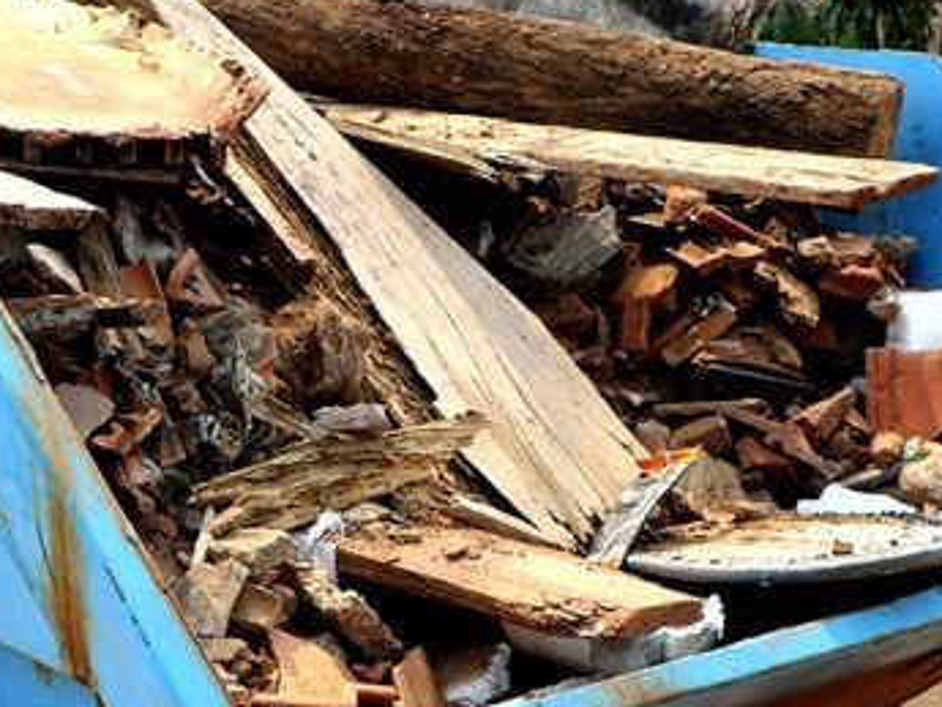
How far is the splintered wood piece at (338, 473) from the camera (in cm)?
224.2
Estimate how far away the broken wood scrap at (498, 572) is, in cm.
207.4
